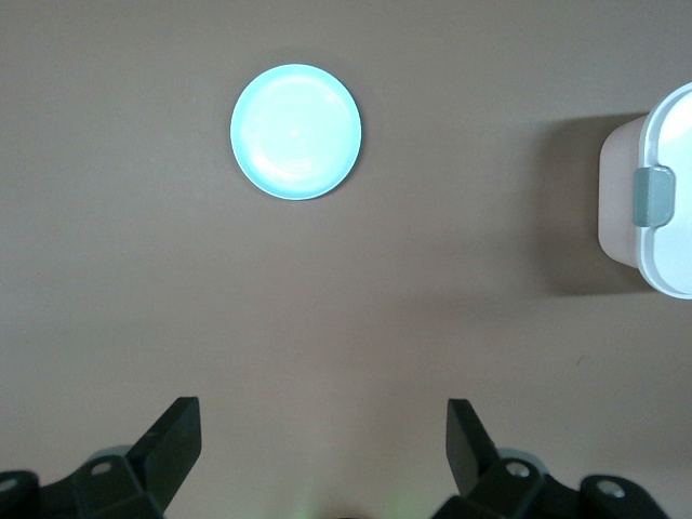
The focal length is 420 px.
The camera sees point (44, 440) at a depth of 70.0 cm.
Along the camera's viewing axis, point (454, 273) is 63.1 cm out.
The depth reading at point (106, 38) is 59.7 cm.
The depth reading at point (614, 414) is 65.6 cm.
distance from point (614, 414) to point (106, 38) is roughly 95.4 cm
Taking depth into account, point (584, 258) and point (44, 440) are 91.8 cm apart.
